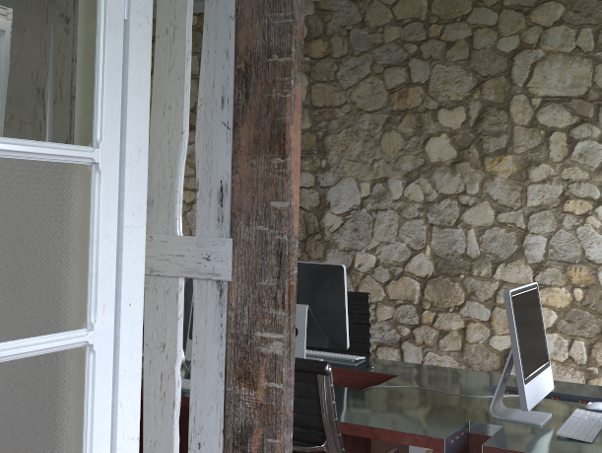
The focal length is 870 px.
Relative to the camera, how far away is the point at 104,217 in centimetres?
208

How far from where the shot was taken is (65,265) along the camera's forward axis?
1.98m

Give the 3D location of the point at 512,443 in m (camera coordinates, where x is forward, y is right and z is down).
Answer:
(2.95, 0.69, 0.71)

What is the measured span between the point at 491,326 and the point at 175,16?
3.12m

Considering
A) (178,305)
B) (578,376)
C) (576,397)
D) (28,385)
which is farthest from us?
(578,376)

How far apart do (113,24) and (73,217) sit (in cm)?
48

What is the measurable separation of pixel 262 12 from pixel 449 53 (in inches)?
115

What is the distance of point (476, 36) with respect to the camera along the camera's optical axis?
5.03m

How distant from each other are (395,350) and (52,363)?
11.5ft

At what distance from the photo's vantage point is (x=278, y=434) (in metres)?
2.37

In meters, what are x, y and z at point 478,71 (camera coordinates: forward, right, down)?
(5.04, 1.01, -0.89)

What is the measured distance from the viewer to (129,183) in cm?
214

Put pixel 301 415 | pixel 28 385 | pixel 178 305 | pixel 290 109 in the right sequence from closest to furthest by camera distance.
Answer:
pixel 28 385 → pixel 290 109 → pixel 178 305 → pixel 301 415

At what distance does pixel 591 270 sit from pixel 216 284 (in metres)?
2.94

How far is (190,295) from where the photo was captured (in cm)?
414

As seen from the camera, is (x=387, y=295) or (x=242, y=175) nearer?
(x=242, y=175)

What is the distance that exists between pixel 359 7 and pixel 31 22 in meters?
3.74

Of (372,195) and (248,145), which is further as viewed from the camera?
(372,195)

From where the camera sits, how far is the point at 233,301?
2.42 metres

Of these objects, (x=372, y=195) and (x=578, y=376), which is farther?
(x=372, y=195)

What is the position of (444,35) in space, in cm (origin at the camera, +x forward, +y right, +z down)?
(511, 83, -111)

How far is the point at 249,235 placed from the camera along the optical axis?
240 centimetres

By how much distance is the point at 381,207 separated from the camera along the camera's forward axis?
5.29m
